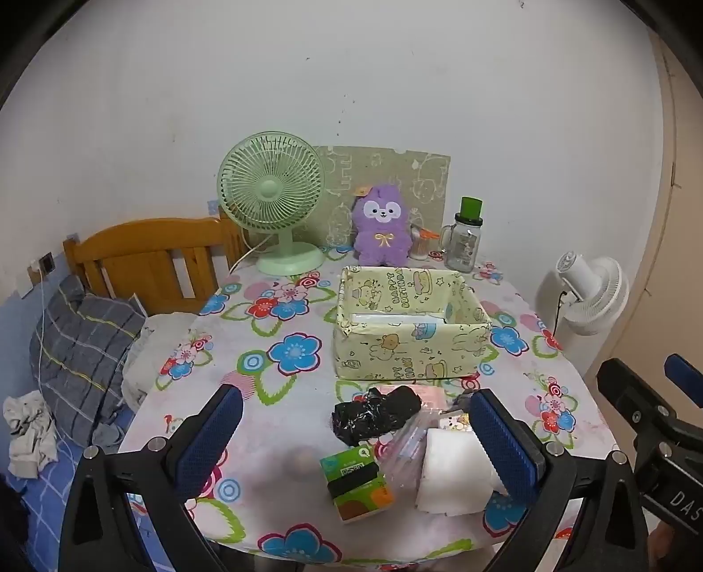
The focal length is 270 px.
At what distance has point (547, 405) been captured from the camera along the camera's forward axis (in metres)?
0.296

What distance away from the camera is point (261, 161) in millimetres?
456

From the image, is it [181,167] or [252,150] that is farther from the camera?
[181,167]

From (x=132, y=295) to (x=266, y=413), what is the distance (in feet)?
2.979

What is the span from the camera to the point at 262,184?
18.39 inches

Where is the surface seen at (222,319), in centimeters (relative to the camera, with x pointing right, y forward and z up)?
(-24.1, 46.6, -5.9)

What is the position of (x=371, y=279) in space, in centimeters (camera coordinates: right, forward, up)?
(3.1, 44.0, 1.0)

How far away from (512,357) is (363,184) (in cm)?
55.1

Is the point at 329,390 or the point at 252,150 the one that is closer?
the point at 329,390

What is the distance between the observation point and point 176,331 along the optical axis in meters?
0.549

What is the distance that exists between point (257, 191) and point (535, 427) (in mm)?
599

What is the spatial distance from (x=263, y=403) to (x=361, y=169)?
602 mm

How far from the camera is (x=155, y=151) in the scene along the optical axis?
23.75 inches

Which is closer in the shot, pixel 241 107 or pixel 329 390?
pixel 329 390

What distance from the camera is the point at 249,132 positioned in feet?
2.015

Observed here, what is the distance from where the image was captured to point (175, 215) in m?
0.712

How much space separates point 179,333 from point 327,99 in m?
0.679

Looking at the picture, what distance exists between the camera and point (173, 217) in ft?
2.338

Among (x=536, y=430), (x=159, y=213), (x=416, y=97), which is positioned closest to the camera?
(x=536, y=430)

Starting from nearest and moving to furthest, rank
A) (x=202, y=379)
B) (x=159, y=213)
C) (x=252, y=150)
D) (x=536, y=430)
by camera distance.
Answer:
(x=536, y=430)
(x=202, y=379)
(x=252, y=150)
(x=159, y=213)

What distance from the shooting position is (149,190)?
662 millimetres

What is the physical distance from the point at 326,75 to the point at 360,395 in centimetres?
72.0

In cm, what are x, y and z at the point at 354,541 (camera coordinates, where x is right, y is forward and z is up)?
(0.2, 17.0, -23.5)
